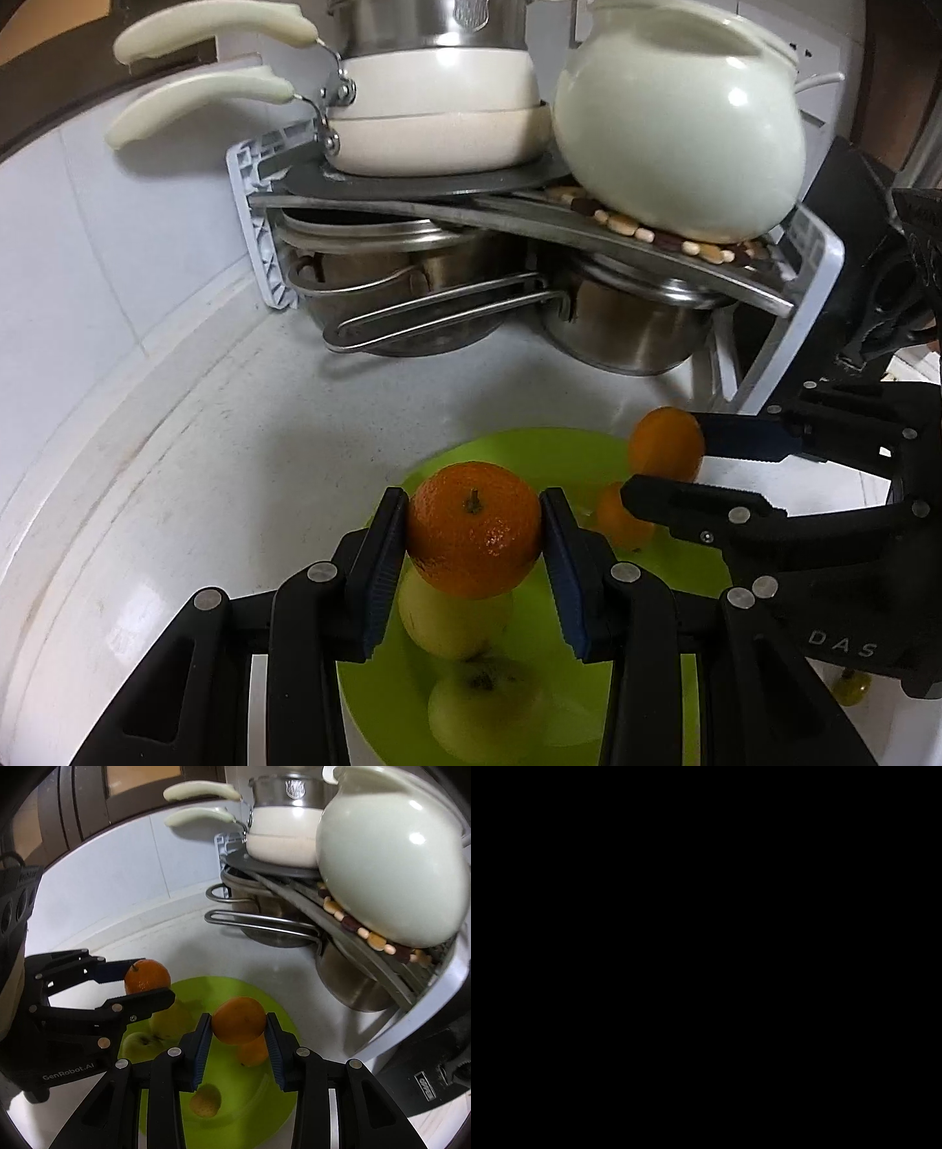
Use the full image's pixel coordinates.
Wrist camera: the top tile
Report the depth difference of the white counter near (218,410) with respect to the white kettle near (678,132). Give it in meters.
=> 0.130 metres
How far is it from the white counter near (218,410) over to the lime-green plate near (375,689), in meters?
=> 0.230 metres
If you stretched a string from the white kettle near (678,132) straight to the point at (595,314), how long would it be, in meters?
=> 0.149 metres
